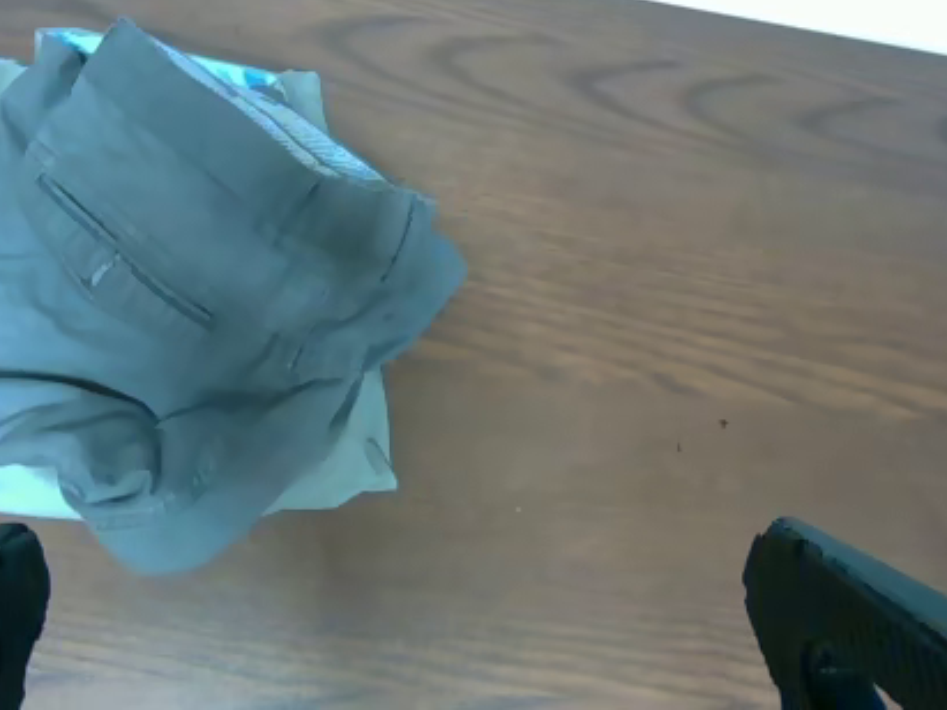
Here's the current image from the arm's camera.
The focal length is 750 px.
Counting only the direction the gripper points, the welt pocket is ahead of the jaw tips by 0.274 meters.
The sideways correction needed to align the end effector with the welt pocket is 0.153 meters to the left.
